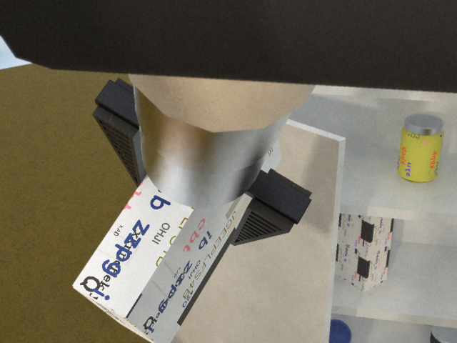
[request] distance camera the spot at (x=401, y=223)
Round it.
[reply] 140 centimeters
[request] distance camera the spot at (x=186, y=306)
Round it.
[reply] 46 centimeters
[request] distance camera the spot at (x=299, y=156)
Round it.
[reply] 91 centimeters
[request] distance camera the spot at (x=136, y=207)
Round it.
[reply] 41 centimeters
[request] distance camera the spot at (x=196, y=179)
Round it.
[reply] 28 centimeters
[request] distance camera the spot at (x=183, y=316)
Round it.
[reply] 47 centimeters
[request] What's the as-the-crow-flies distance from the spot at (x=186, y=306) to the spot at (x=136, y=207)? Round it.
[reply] 9 centimeters
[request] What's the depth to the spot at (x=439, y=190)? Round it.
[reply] 118 centimeters
